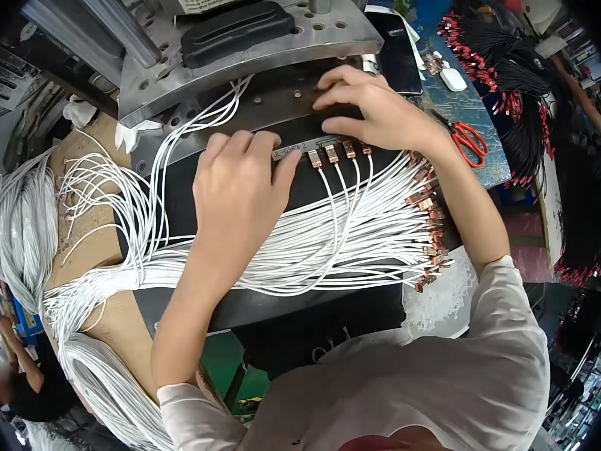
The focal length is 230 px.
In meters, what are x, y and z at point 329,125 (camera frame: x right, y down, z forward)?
(0.035, -0.121, 0.262)

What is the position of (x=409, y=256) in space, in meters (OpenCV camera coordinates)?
(0.154, 0.043, 0.299)

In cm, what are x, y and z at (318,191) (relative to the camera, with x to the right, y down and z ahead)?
(2.3, -4.4, 29.9)

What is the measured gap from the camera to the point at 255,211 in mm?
190

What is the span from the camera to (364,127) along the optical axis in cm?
23.5

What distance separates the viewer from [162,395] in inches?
7.88

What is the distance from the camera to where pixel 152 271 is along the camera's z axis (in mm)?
263

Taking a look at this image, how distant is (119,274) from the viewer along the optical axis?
0.262 metres

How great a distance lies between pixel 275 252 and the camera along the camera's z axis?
0.930 ft

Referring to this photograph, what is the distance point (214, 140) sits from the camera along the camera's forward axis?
0.199 m

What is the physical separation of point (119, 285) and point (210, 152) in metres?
0.258

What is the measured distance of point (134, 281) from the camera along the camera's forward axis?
10.03 inches

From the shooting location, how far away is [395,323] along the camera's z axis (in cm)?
47.5
